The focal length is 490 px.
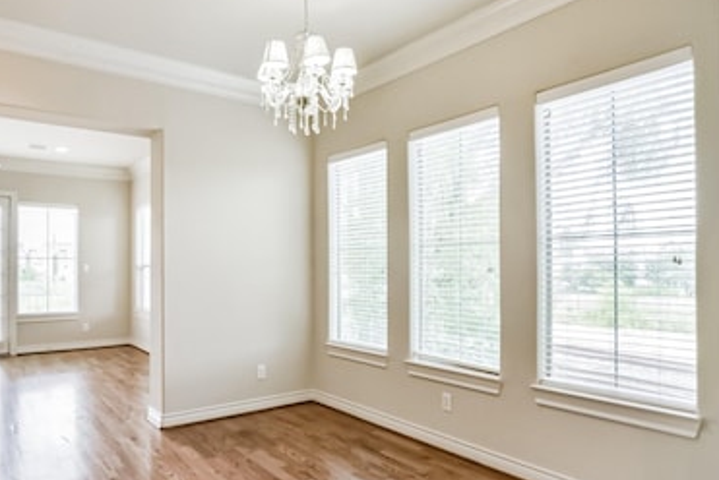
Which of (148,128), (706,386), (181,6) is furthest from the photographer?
(148,128)

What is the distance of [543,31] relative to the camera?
3123 mm

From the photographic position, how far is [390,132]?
4036 mm

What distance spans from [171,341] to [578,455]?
2.88 m

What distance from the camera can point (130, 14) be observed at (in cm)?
303

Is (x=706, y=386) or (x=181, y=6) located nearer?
(x=706, y=386)

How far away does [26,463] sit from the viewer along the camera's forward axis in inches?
114

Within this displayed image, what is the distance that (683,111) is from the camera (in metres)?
2.61

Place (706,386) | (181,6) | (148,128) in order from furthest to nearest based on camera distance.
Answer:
(148,128)
(181,6)
(706,386)

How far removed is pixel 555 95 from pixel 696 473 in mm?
2031

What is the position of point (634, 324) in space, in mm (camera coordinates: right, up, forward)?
(1367, -439, 2725)

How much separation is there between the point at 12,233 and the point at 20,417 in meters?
3.78

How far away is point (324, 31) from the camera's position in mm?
3481

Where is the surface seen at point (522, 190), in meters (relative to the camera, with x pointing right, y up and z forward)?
(0.94, 0.29, 3.16)

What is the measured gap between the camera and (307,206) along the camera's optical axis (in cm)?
472

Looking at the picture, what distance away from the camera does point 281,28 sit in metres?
3.37

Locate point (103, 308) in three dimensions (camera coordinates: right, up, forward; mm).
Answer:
(-4146, -1107, 7309)

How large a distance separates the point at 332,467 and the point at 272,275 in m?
1.84

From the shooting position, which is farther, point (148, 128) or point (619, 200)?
point (148, 128)

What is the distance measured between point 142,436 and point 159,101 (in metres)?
2.64

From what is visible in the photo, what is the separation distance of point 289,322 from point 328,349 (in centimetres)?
44

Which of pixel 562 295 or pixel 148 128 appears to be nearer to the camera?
pixel 562 295

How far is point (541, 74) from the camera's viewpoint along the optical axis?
3.11m
